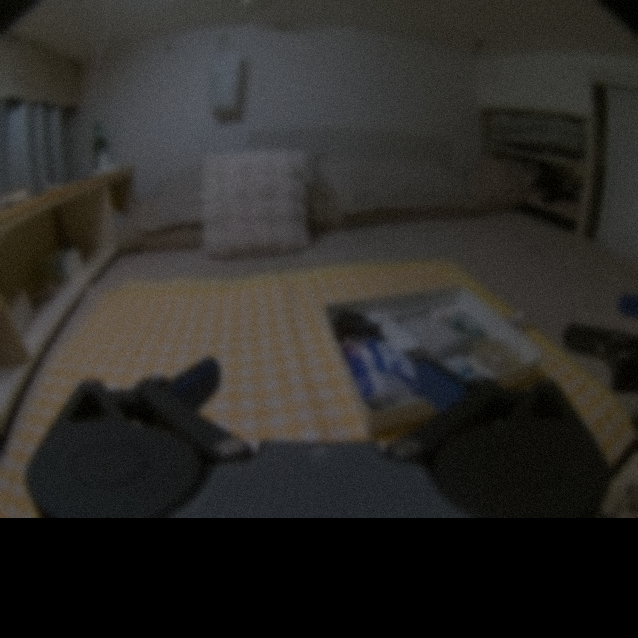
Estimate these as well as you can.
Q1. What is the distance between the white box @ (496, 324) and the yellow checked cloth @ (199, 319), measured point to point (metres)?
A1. 0.607 m.

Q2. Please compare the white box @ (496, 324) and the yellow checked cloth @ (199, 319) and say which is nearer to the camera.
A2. The white box.

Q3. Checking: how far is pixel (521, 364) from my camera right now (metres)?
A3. 0.403 m.

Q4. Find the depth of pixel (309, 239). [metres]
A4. 1.047 m.

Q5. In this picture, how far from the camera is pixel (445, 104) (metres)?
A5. 1.363 m.

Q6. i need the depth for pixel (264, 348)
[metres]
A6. 0.532 m.

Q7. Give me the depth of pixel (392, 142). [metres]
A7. 1.406 m.

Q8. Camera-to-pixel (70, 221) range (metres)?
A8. 0.818 m.

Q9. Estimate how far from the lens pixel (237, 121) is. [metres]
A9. 1.163 m.

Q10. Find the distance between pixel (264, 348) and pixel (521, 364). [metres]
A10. 0.455 m.

